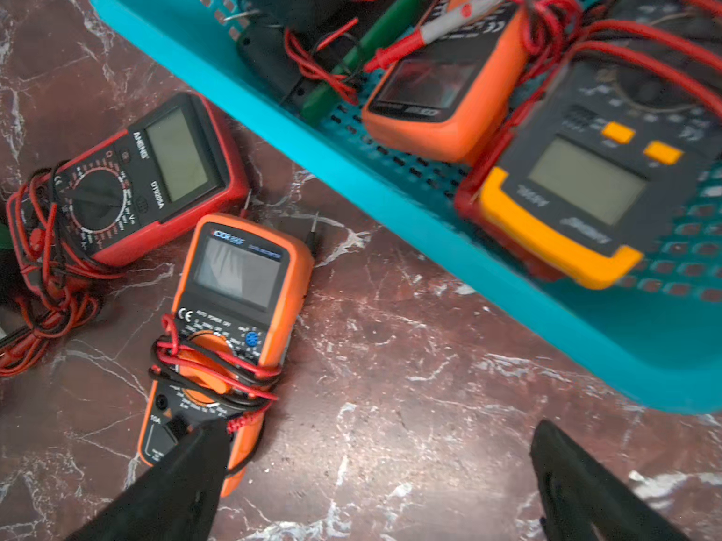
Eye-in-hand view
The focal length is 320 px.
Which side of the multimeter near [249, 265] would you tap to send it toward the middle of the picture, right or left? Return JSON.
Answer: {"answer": "left"}
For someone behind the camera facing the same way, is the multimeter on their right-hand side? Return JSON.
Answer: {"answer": "no"}
